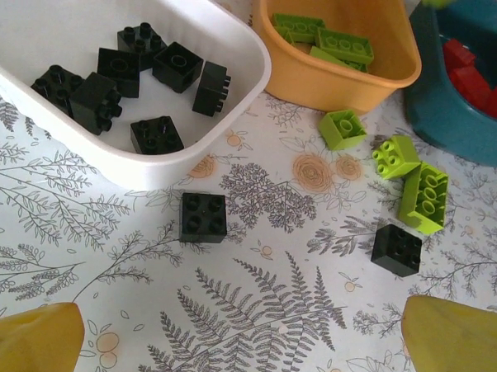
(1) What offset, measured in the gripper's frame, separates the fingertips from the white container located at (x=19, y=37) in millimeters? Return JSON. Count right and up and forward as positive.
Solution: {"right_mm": -185, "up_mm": 77, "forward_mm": 230}
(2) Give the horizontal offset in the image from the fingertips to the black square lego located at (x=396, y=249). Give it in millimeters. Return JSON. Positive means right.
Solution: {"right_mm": 129}
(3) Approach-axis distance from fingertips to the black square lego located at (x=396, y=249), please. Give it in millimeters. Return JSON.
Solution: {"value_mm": 148}
